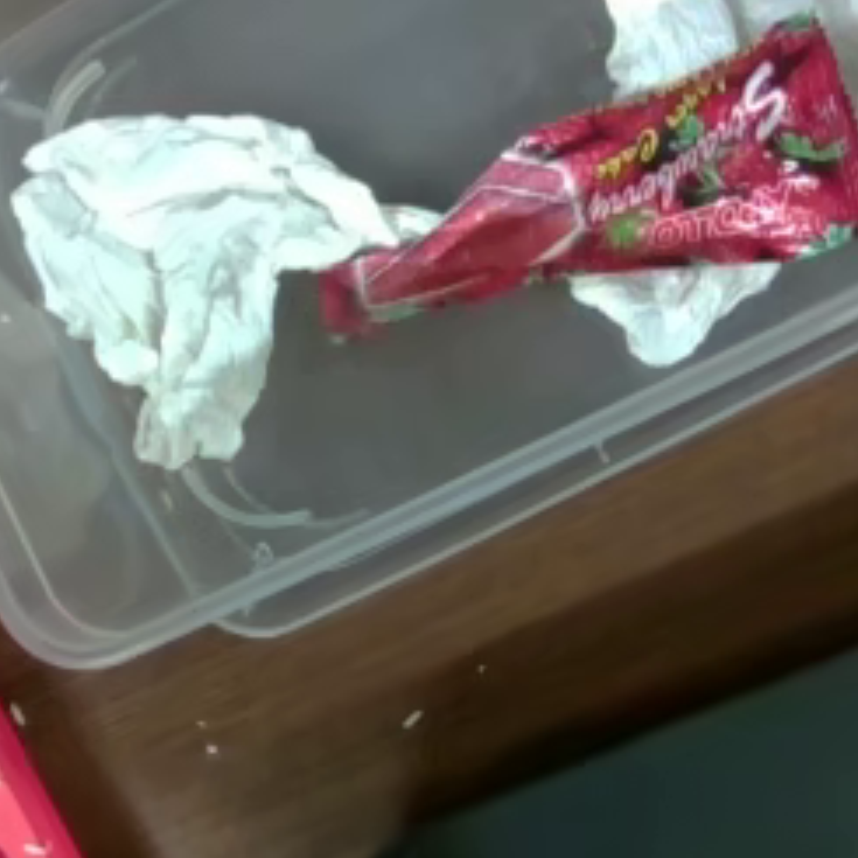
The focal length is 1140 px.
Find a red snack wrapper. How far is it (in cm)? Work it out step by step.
Location: (698, 173)
Opposite edges: (325, 297), (857, 120)
Size in the image = √((857 − 325)² + (297 − 120)²) = 561 px
Physical size ≈ 13.3 cm
Distance from the camera = focal length × physical size ÷ size in the image = 1140 × 13.3 ÷ 561 = 27.0 cm
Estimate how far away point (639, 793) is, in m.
0.299
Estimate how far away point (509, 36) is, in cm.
31.0
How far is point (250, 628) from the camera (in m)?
0.314
